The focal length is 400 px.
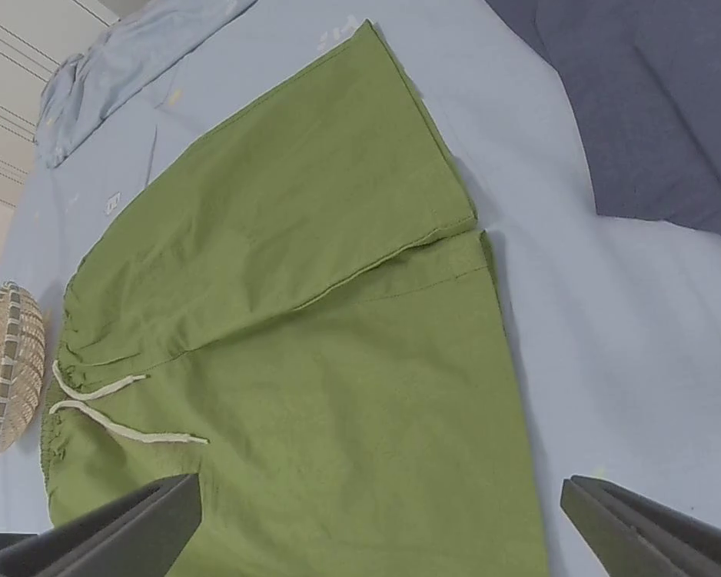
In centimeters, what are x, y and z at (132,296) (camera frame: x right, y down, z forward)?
(-21.9, 0.8, 35.3)

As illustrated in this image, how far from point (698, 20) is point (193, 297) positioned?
16.26 inches

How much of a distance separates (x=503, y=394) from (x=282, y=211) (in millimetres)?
203

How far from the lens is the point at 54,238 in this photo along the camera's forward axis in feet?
2.126

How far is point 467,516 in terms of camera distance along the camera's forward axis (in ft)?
0.580

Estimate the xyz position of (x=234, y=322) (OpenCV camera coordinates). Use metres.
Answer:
(-0.087, 0.023, 0.268)

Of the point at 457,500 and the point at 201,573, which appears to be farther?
the point at 201,573

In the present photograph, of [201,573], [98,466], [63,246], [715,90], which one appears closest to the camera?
[715,90]

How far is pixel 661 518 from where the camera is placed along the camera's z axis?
0.190 feet

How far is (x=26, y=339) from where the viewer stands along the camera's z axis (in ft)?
1.511

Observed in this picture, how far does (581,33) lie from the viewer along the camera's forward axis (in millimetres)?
222

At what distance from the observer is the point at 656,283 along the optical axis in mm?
169

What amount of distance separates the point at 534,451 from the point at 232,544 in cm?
20.6

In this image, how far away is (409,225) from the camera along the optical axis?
23.4 centimetres

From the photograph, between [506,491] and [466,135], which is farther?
[466,135]

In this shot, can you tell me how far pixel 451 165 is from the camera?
0.244m

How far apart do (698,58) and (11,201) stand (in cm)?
263.7

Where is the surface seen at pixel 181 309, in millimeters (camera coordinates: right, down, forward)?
(-143, 17, 304)

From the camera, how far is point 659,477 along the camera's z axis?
0.468 feet

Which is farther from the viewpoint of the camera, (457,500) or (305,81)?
(305,81)

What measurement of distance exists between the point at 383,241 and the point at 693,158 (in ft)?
0.595

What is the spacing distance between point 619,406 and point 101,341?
1.455 ft

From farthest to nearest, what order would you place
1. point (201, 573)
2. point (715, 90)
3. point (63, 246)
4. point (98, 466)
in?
point (63, 246) → point (98, 466) → point (201, 573) → point (715, 90)
